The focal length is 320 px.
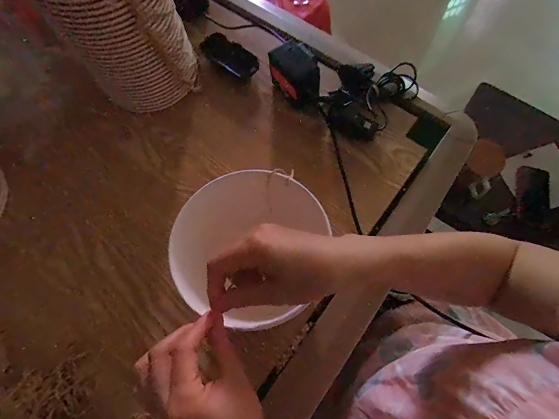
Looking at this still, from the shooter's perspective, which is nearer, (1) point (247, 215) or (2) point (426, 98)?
(1) point (247, 215)

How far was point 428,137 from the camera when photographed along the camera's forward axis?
49.8cm

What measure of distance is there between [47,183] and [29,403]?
1.048 feet

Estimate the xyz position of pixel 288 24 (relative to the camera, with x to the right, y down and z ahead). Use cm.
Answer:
(2.0, -36.8, 63.4)

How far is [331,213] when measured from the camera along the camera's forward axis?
0.475 m

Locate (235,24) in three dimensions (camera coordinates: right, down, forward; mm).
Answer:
(-83, -357, 621)

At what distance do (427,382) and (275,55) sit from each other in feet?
1.589

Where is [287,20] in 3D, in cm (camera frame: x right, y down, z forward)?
(1.8, -37.5, 63.5)

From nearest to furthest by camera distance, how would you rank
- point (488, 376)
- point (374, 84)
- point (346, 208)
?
point (488, 376) → point (346, 208) → point (374, 84)

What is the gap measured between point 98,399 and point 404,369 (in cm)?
37.0

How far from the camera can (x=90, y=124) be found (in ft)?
1.803

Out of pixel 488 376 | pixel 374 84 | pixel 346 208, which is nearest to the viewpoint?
pixel 488 376

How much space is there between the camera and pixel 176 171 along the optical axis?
19.97 inches

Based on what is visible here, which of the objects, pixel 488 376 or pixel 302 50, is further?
pixel 302 50

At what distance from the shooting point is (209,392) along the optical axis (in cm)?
22.7

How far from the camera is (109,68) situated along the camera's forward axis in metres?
0.522

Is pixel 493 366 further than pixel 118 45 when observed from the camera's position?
No

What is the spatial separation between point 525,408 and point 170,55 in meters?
0.592

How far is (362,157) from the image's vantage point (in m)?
0.501

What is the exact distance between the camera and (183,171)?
50.6 cm

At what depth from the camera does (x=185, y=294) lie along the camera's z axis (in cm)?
30.8

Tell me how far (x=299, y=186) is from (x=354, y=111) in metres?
0.228

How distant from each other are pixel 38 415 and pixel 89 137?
397mm
